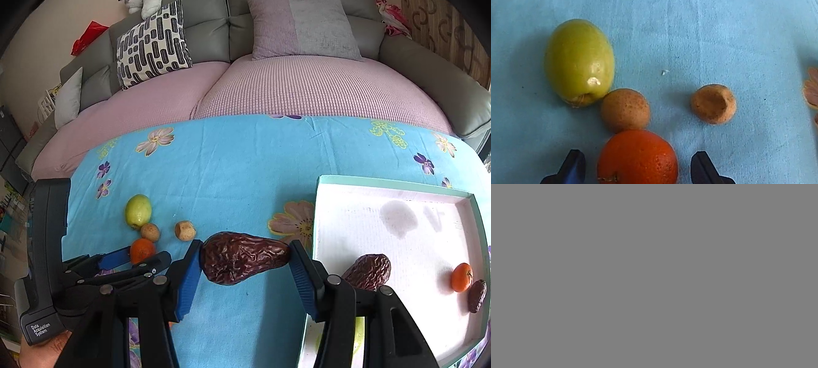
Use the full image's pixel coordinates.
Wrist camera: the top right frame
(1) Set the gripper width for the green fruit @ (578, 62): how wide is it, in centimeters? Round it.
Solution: My estimate is 4 centimeters.
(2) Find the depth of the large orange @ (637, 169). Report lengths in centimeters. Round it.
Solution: Its depth is about 10 centimeters.
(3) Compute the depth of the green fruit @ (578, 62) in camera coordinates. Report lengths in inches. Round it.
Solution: Around 4 inches.
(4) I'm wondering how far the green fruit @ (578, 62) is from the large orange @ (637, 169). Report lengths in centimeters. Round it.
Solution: roughly 6 centimeters
